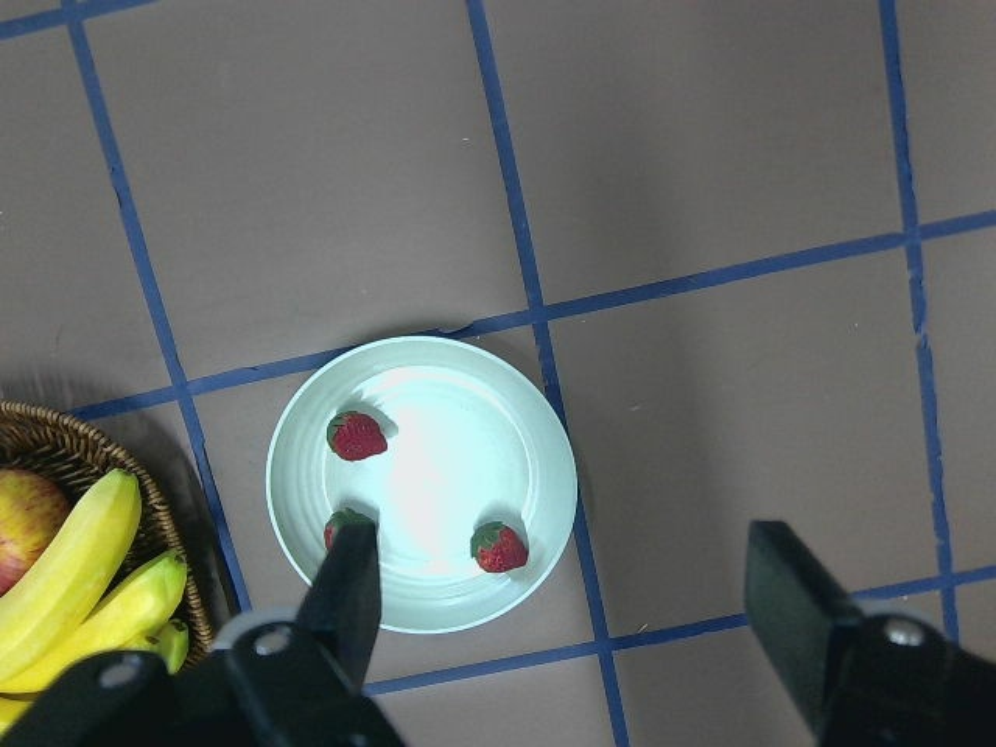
Prompt: In the eye-in-hand camera, how far vertically is the red strawberry at x=500, y=551 from the gripper's approach line?
1: up: 5 inches
2: down: 5 inches
Response: 2: down: 5 inches

Prompt: Sideways distance, fingertips to the red strawberry at x=500, y=551?
1: right: 1 inch
2: left: 1 inch
Response: 2: left: 1 inch

Prompt: Is the gap between the fingertips and the plate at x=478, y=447 smaller than 21 inches?
1: No
2: Yes
Response: 2: Yes

Prompt: What's the camera depth reading for the red strawberry at x=500, y=551?
1: 18 inches
2: 11 inches
Response: 1: 18 inches

